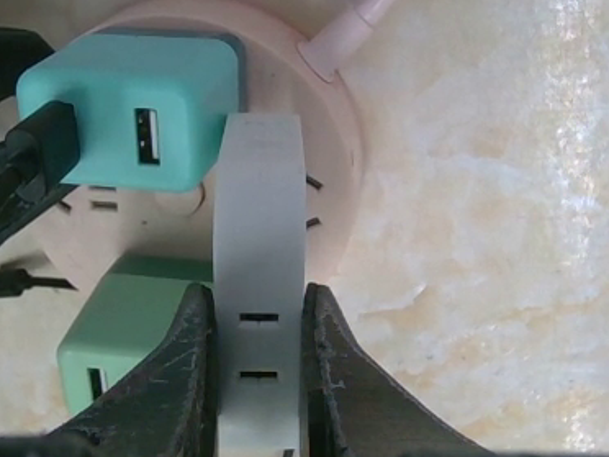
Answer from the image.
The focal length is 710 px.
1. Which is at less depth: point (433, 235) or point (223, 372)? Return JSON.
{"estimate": "point (223, 372)"}
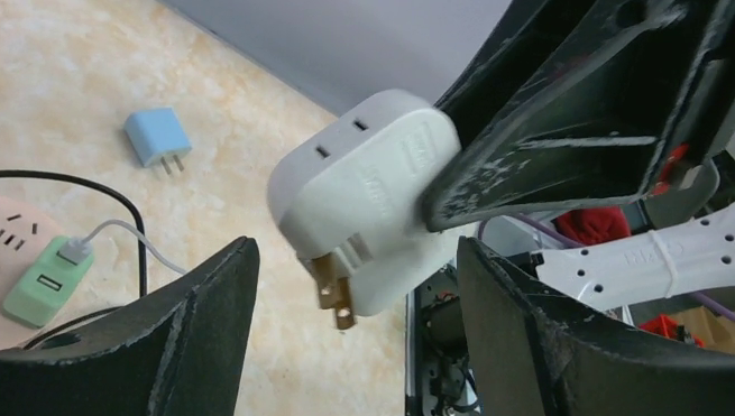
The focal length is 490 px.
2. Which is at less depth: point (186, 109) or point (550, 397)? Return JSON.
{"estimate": "point (550, 397)"}
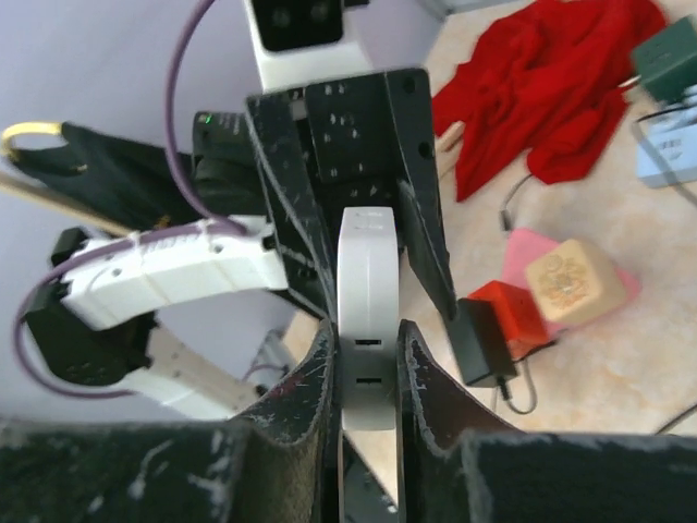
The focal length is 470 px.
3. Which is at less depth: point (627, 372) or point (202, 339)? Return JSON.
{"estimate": "point (627, 372)"}
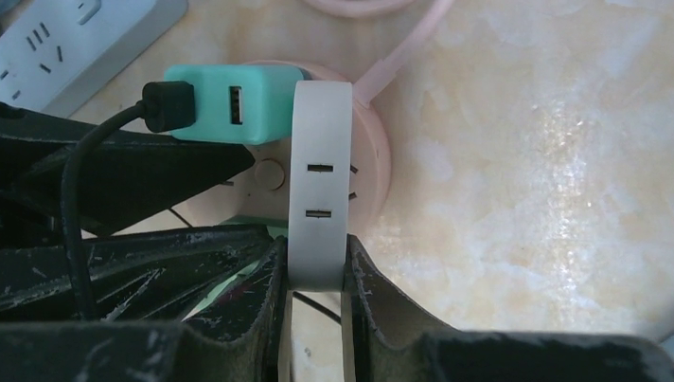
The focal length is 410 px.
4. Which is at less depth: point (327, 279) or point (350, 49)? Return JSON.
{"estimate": "point (327, 279)"}
